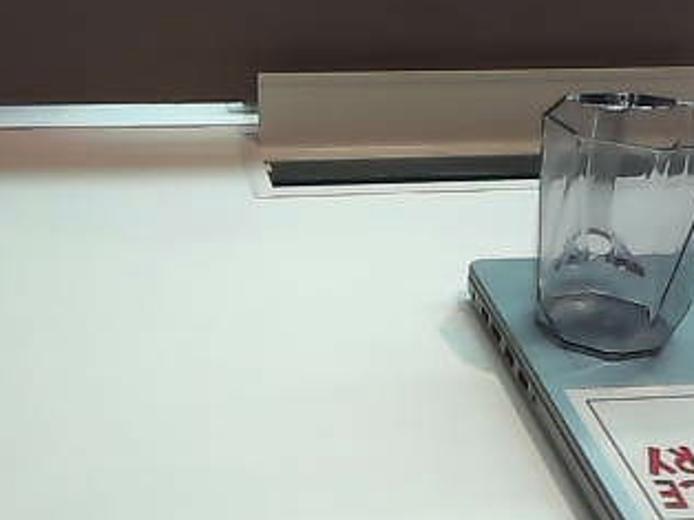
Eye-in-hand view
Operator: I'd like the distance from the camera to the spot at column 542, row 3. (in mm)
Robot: Approximately 791 millimeters.
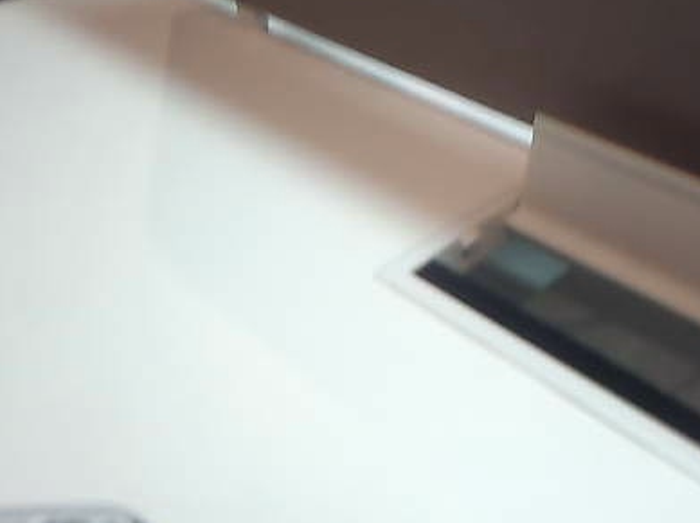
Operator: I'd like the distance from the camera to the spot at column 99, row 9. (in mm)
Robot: Approximately 722 millimeters.
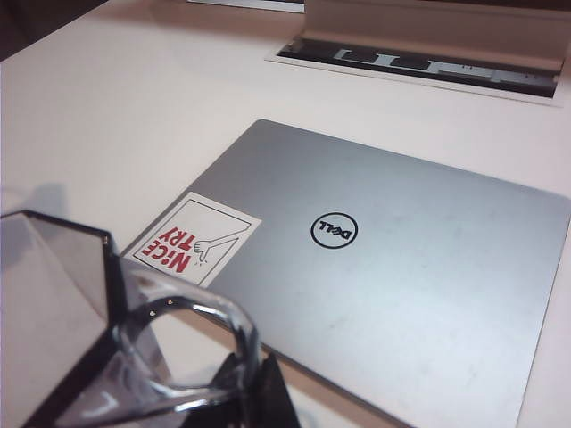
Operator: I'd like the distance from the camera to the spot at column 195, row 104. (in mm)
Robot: Approximately 557 millimeters.
